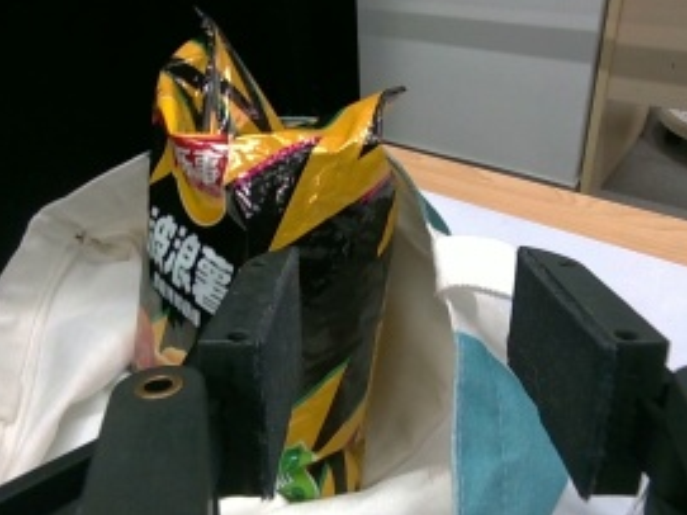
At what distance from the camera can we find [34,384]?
290 millimetres

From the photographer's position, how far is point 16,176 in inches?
48.94

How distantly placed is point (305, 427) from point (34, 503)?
0.542ft

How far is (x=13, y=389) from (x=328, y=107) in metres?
1.382

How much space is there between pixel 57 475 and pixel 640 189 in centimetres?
174.9

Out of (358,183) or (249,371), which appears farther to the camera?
(358,183)

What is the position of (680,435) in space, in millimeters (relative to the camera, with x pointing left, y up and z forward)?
(-39, -20, 61)

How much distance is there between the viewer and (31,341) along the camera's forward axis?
1.014ft

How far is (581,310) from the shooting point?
3.09 inches

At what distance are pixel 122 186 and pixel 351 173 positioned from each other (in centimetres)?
19.2

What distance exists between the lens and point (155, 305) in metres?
0.239

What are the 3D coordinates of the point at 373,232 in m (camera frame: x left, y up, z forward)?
(-0.011, 0.009, 0.203)

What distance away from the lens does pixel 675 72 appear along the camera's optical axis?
122.1 cm

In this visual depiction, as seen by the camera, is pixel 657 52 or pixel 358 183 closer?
pixel 358 183

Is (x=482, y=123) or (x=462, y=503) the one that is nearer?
(x=462, y=503)

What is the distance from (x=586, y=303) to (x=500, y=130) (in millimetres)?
1563

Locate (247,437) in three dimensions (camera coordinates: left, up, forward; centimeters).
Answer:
(1.3, -2.4, 7.4)

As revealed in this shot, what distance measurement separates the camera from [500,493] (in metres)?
0.166

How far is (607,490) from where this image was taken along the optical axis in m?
0.075

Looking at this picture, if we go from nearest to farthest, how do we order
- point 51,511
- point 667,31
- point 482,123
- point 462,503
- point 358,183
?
point 51,511
point 462,503
point 358,183
point 667,31
point 482,123

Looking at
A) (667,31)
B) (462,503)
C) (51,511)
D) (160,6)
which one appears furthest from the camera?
(160,6)

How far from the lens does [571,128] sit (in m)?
1.413

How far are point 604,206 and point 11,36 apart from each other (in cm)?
118.2
